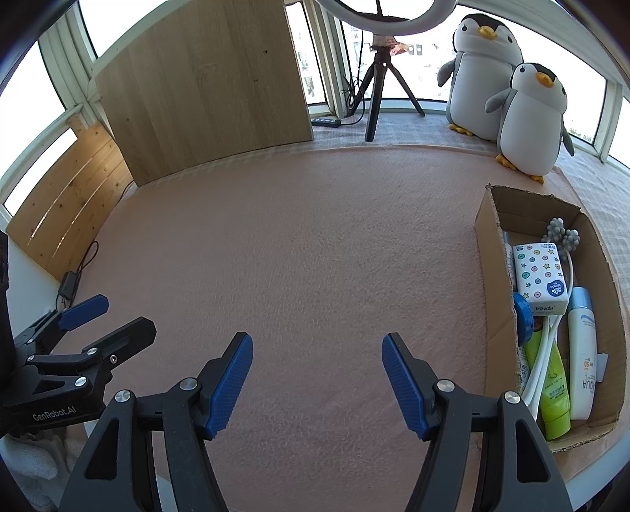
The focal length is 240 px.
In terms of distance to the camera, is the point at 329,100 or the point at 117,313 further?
the point at 329,100

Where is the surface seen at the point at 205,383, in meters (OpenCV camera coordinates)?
(-0.040, 0.039, 0.074)

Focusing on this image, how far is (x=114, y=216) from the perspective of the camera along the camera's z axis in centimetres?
50.9

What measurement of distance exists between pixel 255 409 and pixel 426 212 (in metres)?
0.296

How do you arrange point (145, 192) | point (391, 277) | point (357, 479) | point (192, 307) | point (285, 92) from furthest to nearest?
point (145, 192), point (285, 92), point (192, 307), point (391, 277), point (357, 479)

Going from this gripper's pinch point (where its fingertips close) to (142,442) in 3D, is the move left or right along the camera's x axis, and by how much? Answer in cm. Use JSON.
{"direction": "left", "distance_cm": 6.1}

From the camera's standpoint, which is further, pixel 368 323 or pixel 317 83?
pixel 317 83

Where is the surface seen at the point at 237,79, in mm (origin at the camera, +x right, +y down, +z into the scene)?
(-154, -379, 343)

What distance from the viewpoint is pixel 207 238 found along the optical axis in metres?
0.339

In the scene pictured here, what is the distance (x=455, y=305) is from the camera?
211mm

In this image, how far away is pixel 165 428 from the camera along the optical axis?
0.050 m

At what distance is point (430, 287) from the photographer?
0.227 metres

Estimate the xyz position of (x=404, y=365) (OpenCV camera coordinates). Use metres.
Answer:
(0.035, 0.036, 0.087)

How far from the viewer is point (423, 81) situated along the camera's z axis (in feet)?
1.296

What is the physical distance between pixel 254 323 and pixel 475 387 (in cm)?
22.8

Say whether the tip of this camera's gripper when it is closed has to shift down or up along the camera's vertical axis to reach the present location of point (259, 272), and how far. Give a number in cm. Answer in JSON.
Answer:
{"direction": "up", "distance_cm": 3.8}

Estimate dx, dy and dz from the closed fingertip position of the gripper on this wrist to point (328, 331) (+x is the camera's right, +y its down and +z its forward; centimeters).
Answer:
(1.1, 1.9, 9.8)

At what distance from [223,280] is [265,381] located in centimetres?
13.9

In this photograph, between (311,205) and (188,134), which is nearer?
(311,205)

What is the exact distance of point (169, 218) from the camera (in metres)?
0.403

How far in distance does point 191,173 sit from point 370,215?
1.458 feet

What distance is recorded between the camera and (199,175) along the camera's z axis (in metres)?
0.469

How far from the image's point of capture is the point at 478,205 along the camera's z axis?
0.270 meters

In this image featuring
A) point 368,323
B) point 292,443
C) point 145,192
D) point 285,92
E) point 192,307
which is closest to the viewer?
point 292,443

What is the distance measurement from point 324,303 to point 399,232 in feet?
0.403

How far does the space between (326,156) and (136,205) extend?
1.648ft

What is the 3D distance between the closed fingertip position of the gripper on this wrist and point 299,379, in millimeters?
101
